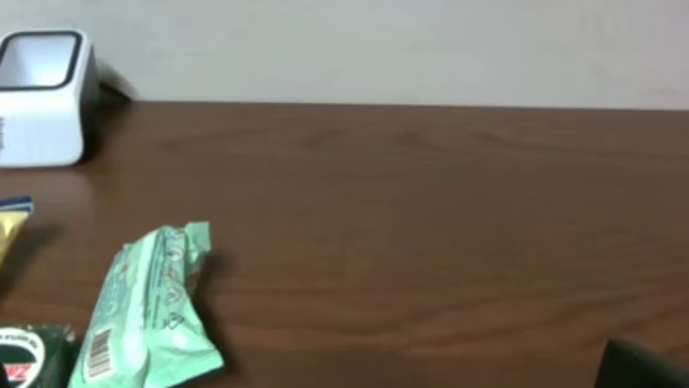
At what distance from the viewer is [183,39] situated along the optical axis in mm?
576

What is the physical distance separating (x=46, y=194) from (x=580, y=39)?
1.721 feet

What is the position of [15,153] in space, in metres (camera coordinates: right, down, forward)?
(-0.278, -0.034, 0.460)

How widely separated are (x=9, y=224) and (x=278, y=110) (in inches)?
12.17

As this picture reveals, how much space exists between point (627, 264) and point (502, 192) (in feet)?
0.361

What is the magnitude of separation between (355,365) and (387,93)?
0.367m

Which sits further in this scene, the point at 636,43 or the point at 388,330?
the point at 636,43

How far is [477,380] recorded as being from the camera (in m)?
0.312

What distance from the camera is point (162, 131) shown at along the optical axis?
0.546m

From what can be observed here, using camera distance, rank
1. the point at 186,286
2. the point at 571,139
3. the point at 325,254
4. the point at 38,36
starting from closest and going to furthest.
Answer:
the point at 186,286 < the point at 325,254 < the point at 38,36 < the point at 571,139

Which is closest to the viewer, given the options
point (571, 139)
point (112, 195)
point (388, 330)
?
point (388, 330)

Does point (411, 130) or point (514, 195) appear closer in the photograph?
point (514, 195)

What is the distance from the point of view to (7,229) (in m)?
0.343

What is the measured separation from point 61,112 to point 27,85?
0.164 ft

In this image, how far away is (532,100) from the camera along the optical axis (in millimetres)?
631

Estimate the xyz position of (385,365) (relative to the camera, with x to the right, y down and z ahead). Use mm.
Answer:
(21, 94, 316)

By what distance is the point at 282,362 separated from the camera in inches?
12.33

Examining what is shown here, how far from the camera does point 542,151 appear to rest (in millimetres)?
546

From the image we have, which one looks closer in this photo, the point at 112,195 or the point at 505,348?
the point at 505,348

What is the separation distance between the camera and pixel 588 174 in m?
0.510

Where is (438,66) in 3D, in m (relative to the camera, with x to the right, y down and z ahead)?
(0.096, -0.132, 0.606)

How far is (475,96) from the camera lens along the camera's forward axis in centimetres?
62.6

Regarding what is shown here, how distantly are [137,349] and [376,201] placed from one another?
0.234 m
